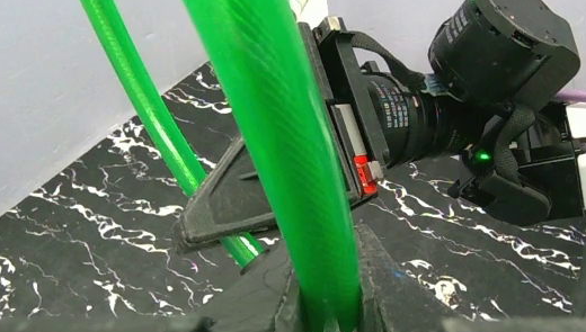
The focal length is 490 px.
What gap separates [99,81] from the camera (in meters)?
0.739

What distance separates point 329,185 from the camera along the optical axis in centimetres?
7.8

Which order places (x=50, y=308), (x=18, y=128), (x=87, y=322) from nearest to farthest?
(x=87, y=322), (x=50, y=308), (x=18, y=128)

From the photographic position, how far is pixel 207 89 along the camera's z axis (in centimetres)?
86.9

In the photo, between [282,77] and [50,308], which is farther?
[50,308]

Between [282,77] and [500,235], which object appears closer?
[282,77]

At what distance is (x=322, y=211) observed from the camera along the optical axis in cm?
7.9

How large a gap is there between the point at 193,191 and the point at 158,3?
2.074 ft

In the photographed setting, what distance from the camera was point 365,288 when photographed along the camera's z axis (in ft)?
0.300

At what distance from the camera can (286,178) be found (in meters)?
0.075

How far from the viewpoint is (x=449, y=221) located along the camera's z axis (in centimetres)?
67.5

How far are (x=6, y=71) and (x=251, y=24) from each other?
65.0 centimetres

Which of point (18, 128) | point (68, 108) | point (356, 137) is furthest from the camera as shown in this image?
point (68, 108)

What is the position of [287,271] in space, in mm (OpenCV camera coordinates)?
(-1, 22, 100)

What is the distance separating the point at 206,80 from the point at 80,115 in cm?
23.1

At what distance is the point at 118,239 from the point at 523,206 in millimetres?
516

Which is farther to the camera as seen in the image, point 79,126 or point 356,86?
point 79,126

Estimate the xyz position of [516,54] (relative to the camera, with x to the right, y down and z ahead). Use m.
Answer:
(0.117, -0.059, 0.246)

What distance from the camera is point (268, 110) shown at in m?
0.068

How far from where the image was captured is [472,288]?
602 millimetres

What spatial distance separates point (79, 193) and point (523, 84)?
61.5 centimetres

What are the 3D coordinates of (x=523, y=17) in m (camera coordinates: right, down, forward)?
(0.122, -0.079, 0.248)
